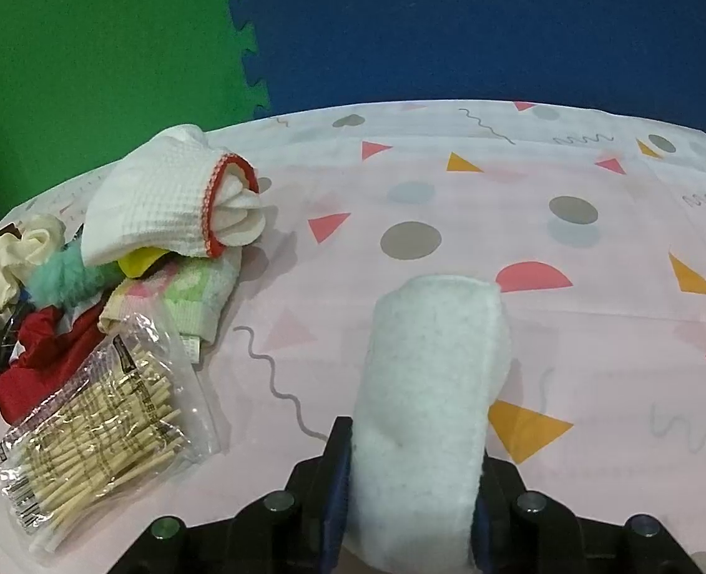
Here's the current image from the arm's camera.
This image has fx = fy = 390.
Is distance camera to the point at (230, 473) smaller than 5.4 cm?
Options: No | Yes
No

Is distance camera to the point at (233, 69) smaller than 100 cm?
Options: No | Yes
Yes

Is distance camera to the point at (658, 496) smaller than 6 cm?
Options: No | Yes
No

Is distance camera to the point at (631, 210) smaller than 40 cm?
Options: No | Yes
Yes

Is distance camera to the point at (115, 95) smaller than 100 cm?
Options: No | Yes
Yes

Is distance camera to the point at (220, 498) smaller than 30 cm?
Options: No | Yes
Yes

